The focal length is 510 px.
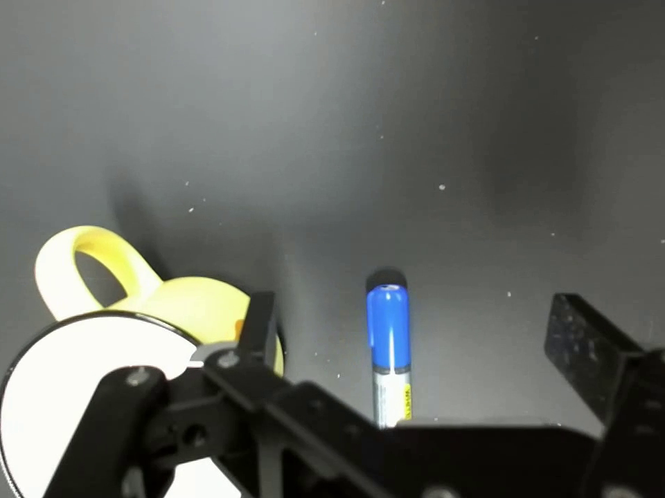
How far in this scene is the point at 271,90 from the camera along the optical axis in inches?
9.37

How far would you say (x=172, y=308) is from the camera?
0.200m

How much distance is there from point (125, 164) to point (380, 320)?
0.146m

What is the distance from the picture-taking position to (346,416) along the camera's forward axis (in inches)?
3.53

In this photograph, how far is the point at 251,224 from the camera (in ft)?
0.815

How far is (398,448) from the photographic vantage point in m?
0.078

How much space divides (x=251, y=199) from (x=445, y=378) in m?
0.130

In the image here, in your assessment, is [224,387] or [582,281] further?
[582,281]

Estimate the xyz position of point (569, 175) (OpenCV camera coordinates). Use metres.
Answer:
(0.107, -0.033, 0.233)

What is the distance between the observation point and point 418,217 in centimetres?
24.1

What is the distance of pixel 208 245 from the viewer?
9.91 inches

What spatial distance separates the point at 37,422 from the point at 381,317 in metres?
0.144

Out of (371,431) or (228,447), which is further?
(228,447)

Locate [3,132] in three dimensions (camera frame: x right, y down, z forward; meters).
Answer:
(-0.165, -0.059, 0.252)

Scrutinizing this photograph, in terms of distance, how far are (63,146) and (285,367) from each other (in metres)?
0.157

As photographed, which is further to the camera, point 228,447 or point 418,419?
point 418,419

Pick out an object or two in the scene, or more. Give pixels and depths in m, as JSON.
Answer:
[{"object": "mug", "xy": [199, 305], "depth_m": 0.212}, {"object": "pen", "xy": [389, 346], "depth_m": 0.239}]

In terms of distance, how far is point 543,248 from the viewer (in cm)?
23.9
